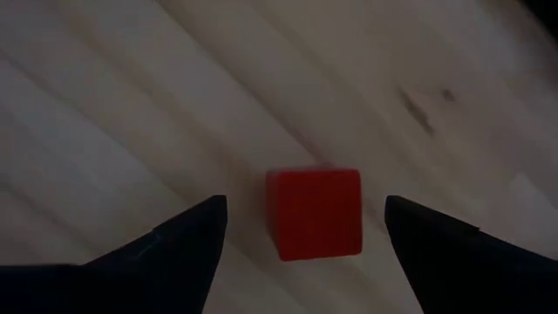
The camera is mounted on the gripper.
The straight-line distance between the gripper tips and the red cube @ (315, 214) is 0.020 metres.
